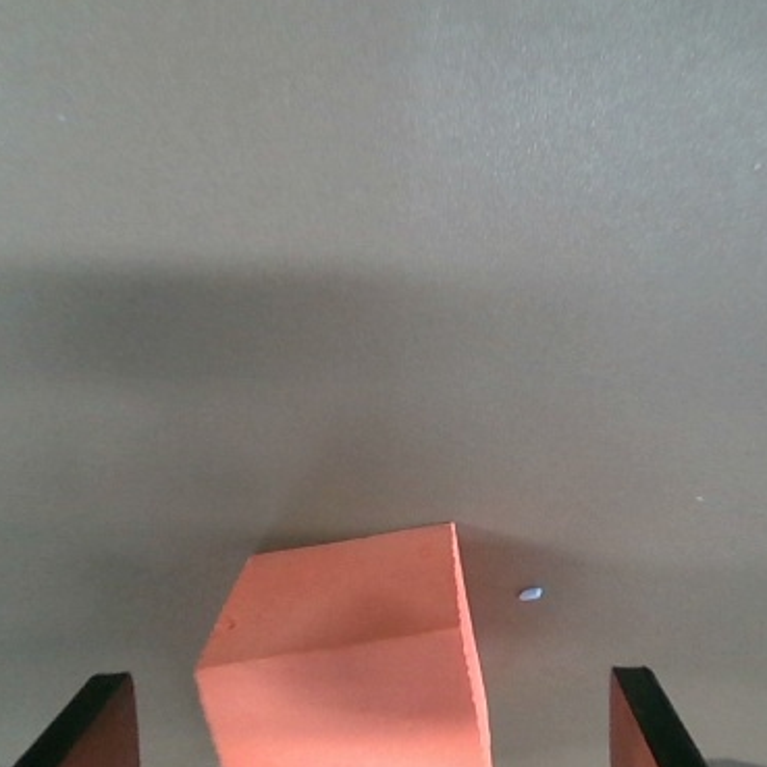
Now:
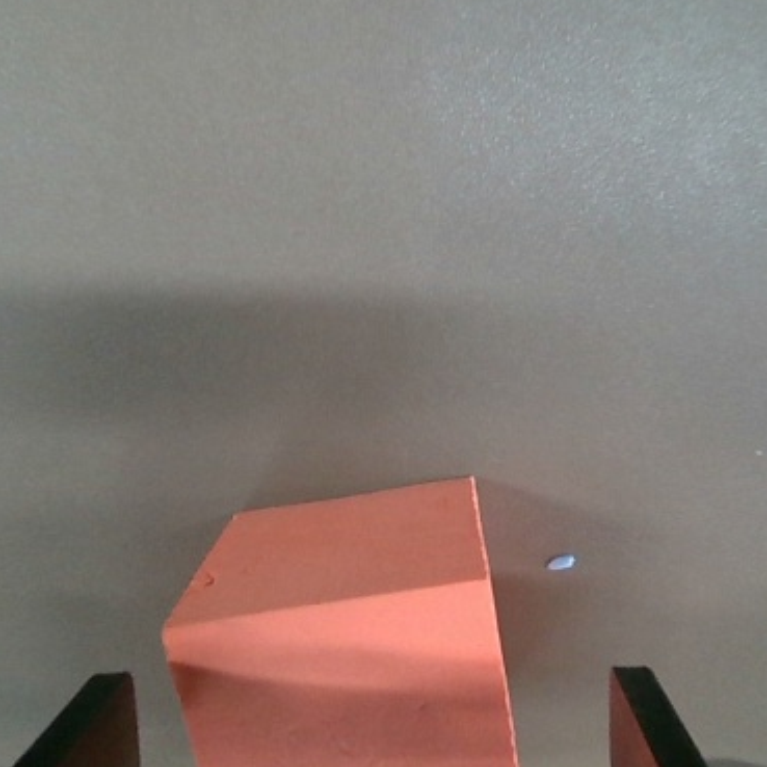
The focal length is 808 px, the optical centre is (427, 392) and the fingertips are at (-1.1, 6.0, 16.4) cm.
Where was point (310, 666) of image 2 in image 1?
[316, 699]
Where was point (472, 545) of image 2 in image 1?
[450, 593]
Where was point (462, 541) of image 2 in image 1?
[441, 589]
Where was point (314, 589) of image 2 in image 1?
[319, 634]
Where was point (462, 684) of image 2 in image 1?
[442, 711]
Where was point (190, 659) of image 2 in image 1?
[217, 694]
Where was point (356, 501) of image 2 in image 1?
[352, 546]
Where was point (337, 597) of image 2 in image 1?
[337, 643]
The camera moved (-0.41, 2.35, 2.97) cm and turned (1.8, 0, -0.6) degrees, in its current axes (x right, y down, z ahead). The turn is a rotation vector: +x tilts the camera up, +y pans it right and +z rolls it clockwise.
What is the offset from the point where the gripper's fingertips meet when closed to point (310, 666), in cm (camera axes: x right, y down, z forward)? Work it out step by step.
Same point in image 1: (316, 699)
Lens distortion: small
With the camera's turn undone = (316, 699) rotated by (-1.8, 0, 0.6) degrees = (311, 727)
Disparity in y = 727 - 666 = 61 px
Pixels from centre = 727 - 392 = 335 px
Depth = (focal length × move down - pixels from centre × move ahead) / disparity = (808 × 2.35 - 335 × 2.97) / 61 = (1898.8 - 994.95) / 61 = 903.85 / 61 = 14.8 cm
Right of the camera = (x - centre x) × depth / focal length = (310 - 427) × 14.8 / 808 = -2.1 cm
Down from the camera = (y - centre y) × depth / focal length = (666 - 392) × 14.8 / 808 = 5.0 cm
Offset = (right, down, depth) - fingertips = (-2.1, 5.0, 14.8) - (-1.1, 6.0, 16.4) = (-1.0, -1.0, -1.6) cm
If I closed now, would that point be between the fingertips? maybe
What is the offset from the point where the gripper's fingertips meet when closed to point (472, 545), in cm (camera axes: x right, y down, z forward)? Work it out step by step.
Same point in image 1: (450, 593)
Lens distortion: small
With the camera's turn undone = (450, 593) rotated by (-1.8, 0, 0.6) degrees = (448, 620)
Disparity in y = 620 - 545 = 75 px
Pixels from centre = 620 - 392 = 228 px
Depth = (focal length × move down - pixels from centre × move ahead) / disparity = (808 × 2.35 - 228 × 2.97) / 75 = (1898.8 - 677.16) / 75 = 1221.64 / 75 = 16.3 cm
Right of the camera = (x - centre x) × depth / focal length = (472 - 427) × 16.3 / 808 = 0.9 cm
Down from the camera = (y - centre y) × depth / focal length = (545 - 392) × 16.3 / 808 = 3.1 cm
Offset = (right, down, depth) - fingertips = (0.9, 3.1, 16.3) - (-1.1, 6.0, 16.4) = (2.0, -2.9, -0.1) cm
If I closed now, would that point be between the fingertips? no
